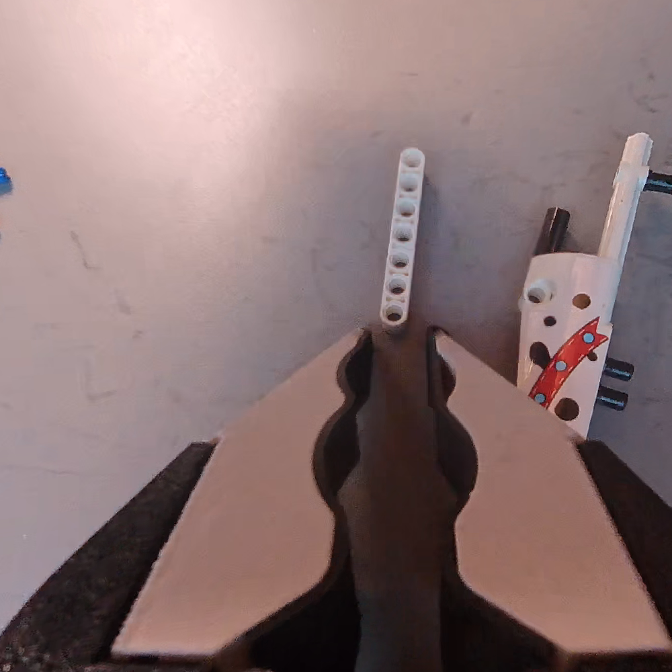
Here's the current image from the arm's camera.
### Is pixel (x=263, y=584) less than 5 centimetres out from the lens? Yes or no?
No.

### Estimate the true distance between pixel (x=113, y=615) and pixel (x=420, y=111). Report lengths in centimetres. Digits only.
16.2

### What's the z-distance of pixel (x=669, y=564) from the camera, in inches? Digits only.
2.6

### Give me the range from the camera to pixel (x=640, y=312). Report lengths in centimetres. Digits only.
14.8

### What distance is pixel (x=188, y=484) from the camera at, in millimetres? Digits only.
89

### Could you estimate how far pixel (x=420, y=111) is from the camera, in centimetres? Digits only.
17.9

